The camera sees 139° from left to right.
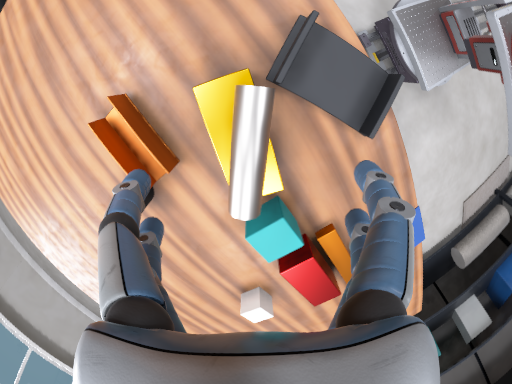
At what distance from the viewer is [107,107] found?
0.785 feet

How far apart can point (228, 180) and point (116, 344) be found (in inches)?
8.40

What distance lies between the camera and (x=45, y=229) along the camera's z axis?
1.136 ft

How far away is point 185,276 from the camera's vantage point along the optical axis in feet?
1.306

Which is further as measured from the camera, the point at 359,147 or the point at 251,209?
the point at 359,147

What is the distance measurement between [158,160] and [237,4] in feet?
0.725

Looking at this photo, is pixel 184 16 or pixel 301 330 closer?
pixel 184 16

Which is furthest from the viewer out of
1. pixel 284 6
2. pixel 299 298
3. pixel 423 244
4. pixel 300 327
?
pixel 423 244

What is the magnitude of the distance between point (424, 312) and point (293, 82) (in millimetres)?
2661

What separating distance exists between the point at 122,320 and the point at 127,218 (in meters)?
0.050

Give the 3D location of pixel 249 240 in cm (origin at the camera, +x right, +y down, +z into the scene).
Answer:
(-0.9, 6.4, 27.6)

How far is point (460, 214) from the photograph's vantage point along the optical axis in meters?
1.359

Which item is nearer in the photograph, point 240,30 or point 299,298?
point 240,30

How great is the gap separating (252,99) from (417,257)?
53.7 cm

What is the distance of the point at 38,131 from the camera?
23.8cm

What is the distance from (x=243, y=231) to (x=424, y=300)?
2.593 meters

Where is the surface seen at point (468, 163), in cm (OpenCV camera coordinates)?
(177.5, -23.8, 111.4)

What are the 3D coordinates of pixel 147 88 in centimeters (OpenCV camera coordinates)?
(-14.5, -13.8, 23.3)

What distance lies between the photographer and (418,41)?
552 millimetres

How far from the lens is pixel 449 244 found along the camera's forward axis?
4.571 feet

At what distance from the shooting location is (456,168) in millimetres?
1136

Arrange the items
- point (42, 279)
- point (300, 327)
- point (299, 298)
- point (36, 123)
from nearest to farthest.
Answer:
point (36, 123) < point (299, 298) < point (300, 327) < point (42, 279)

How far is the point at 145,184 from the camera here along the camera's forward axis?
11.6 cm
